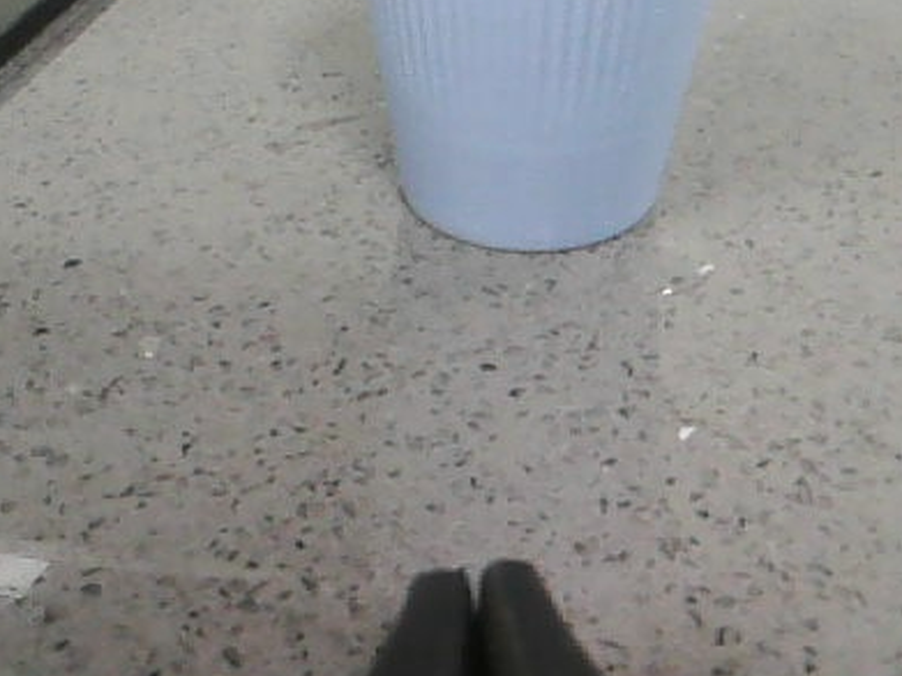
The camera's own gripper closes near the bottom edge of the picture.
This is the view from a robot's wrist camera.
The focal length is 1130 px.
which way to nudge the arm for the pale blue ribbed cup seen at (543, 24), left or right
Right
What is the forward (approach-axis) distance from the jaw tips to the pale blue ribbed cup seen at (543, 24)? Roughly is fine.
~0.10 metres
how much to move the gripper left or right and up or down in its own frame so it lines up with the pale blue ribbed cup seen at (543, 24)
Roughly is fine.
Right 0.01 metres, up 0.05 metres
